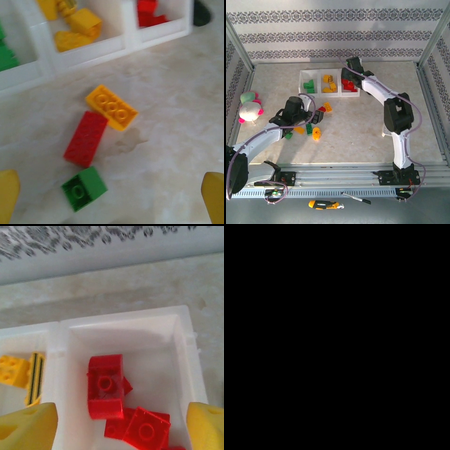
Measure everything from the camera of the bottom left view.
Between the tray near column 183, row 348 and pixel column 131, row 277, which is further from where the shot was taken? pixel column 131, row 277
Seen from the camera, which is farther off, pixel column 220, row 239 or pixel column 44, row 381? pixel column 220, row 239
Given pixel column 208, row 238 and pixel column 123, row 338, return the one farther from the camera. pixel column 208, row 238
Seen from the camera, which is farther off, pixel column 57, row 296 or pixel column 38, row 411? pixel column 57, row 296
